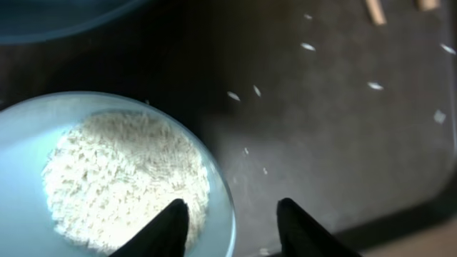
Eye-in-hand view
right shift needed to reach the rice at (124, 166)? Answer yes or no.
no
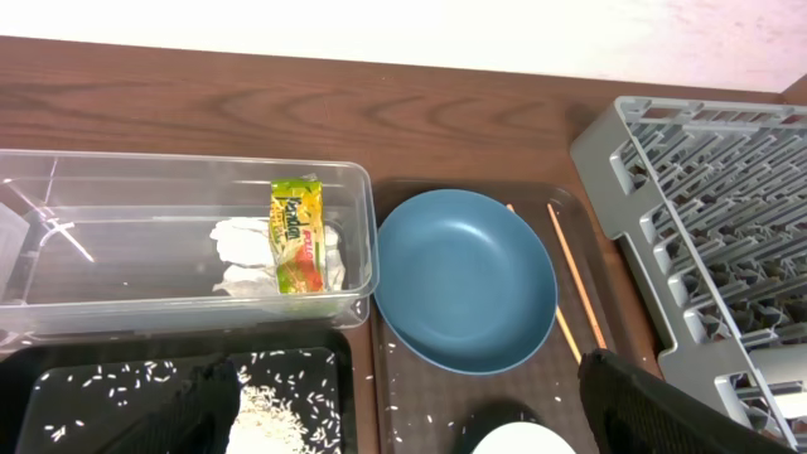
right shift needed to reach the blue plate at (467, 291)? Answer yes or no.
yes
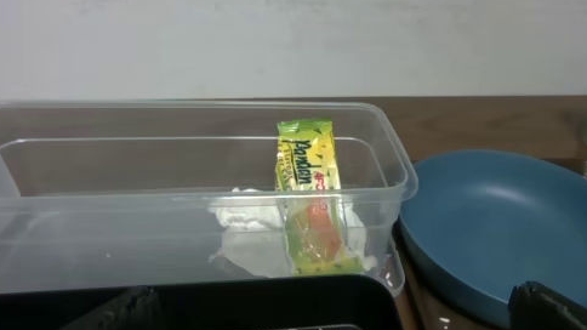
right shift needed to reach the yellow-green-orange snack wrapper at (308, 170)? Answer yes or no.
no
